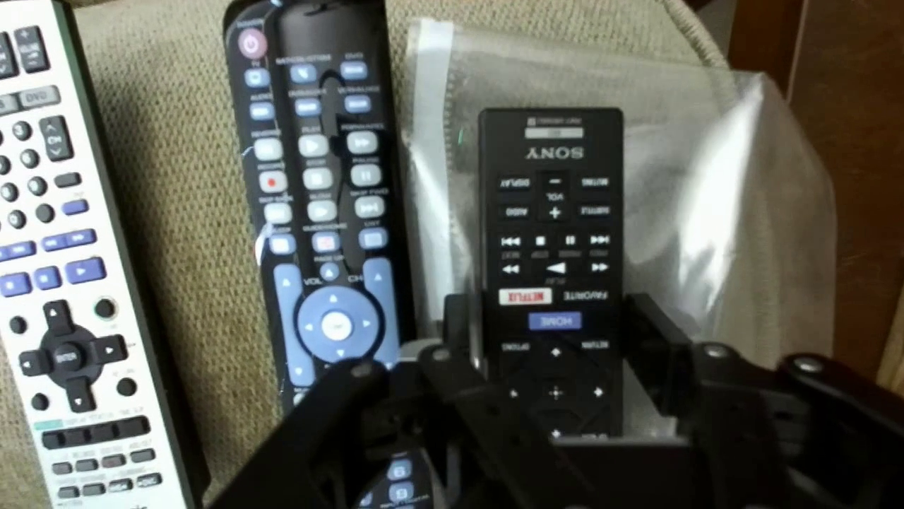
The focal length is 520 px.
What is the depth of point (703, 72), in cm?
19.3
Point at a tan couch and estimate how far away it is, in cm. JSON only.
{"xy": [172, 141], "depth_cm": 19.3}
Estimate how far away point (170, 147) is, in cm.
19.3
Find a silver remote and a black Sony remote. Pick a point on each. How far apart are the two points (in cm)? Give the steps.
Silver remote: pixel (78, 283), depth ≈ 17.2 cm
Black Sony remote: pixel (554, 233), depth ≈ 15.9 cm
Difference in the image plane ≈ 15.6 cm
Depth difference = 17.2 - 15.9 = 1.3 cm
Distance = sqrt(difference in the image plane^2 + depth difference^2) = sqrt(15.6^2 + 1.3^2) = 15.7 cm
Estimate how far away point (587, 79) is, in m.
0.188
